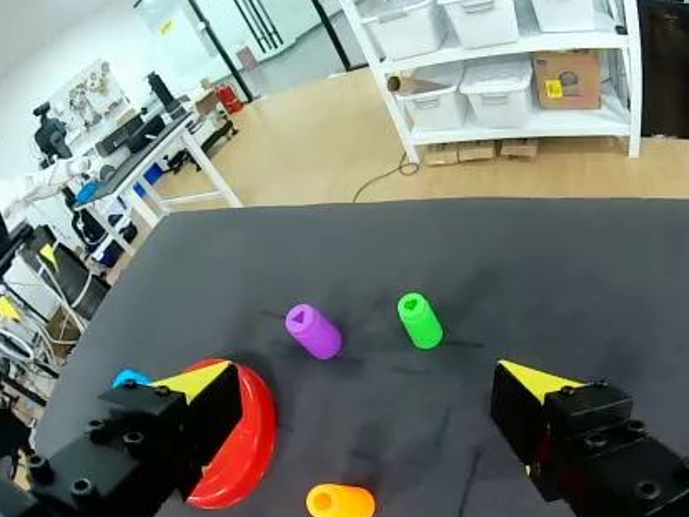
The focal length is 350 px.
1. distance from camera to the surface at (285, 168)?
Approx. 93.4 inches.
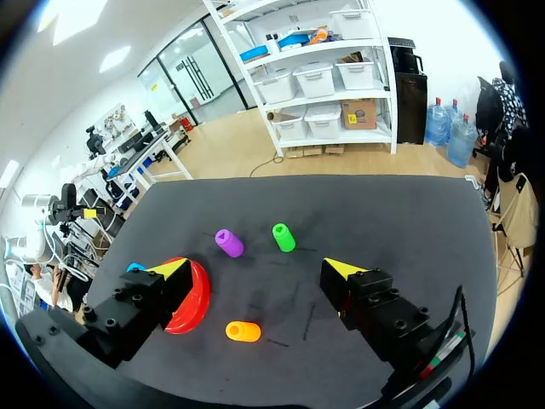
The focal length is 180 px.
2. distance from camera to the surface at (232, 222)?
Approx. 15.6 inches.
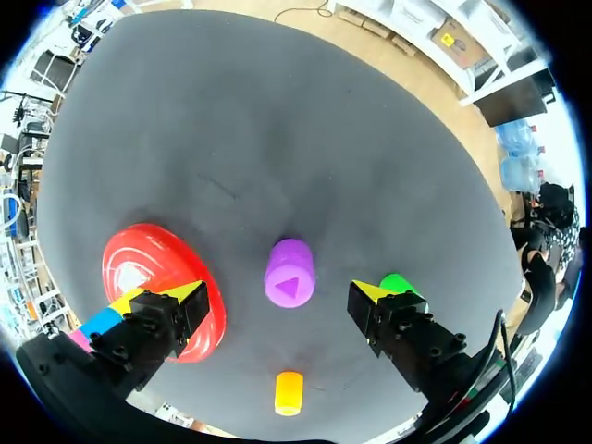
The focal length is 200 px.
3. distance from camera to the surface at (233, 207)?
Approx. 6.2 inches.
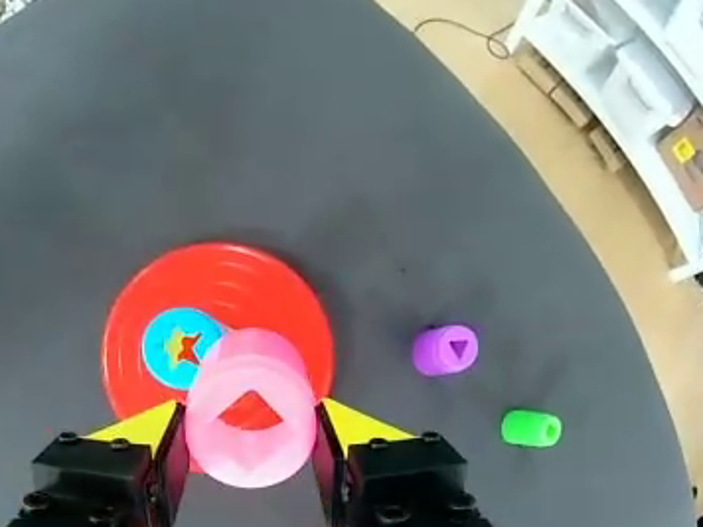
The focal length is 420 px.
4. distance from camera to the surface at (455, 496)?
Approx. 3.0 inches.
